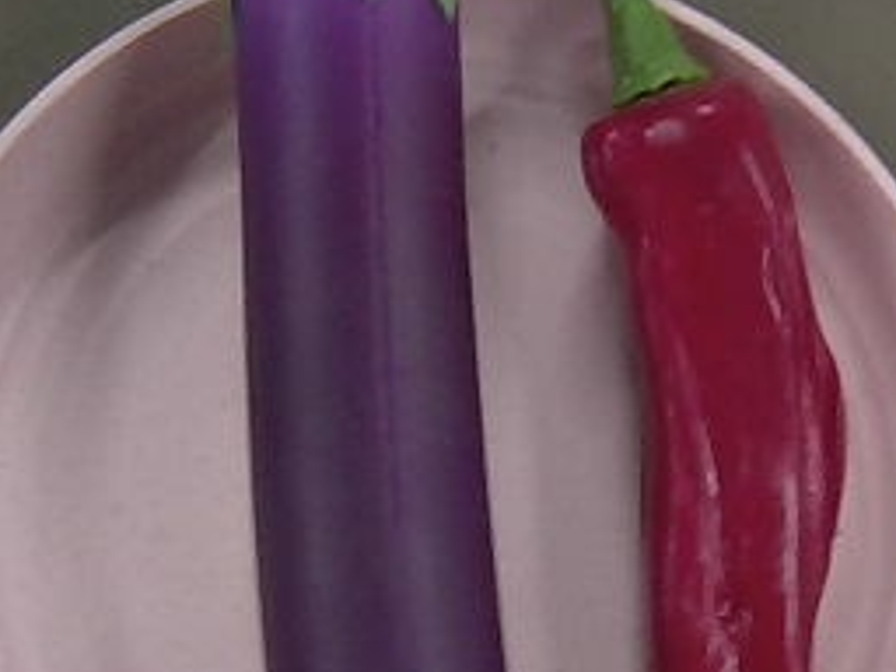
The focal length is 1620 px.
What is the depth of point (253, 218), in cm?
26.1
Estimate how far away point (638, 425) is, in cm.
30.6
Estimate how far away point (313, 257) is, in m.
0.255
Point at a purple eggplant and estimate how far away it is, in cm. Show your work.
Position in the image: (376, 554)
Edges: (252, 433), (482, 416)
Size in pixels = √((482 - 252)² + (433 - 416)²) = 231 px
Real size ≈ 3.7 cm
Distance = focal length × real size / size in pixels = 1620 × 3.7 / 231 = 25.9 cm
